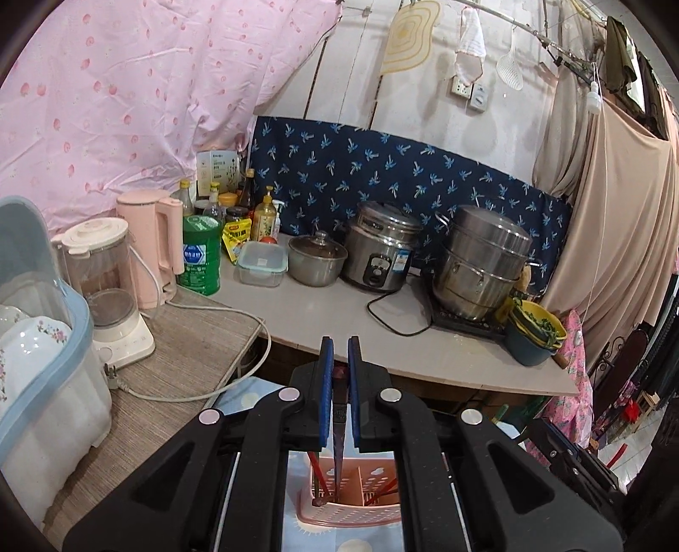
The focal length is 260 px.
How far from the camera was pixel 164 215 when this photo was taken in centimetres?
41.5

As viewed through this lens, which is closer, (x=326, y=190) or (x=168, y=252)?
(x=168, y=252)

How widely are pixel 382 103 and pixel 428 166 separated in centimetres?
34.4

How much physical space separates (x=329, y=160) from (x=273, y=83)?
0.41 metres

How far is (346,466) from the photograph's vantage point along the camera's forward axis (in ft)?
0.82

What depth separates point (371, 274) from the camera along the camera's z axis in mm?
807

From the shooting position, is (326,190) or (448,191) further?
(326,190)

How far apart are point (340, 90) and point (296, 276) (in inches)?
31.96

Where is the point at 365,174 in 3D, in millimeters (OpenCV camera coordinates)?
(96, -390, 959)

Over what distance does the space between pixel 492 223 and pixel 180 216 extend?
2.454 ft

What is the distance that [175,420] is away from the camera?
0.942 feet

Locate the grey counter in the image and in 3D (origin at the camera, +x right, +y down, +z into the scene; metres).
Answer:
(331, 310), at (-0.024, 0.097, 0.715)

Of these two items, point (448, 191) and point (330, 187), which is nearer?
point (448, 191)

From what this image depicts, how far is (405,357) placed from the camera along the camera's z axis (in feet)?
1.97

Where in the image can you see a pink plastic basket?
[352,510]

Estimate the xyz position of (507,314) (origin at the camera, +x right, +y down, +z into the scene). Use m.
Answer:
(0.579, 0.134, 0.763)

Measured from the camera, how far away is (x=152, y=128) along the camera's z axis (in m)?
0.43

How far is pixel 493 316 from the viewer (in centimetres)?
79.5

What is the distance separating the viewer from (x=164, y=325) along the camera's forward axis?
1.473 feet

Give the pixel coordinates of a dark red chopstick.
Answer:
[338,429]
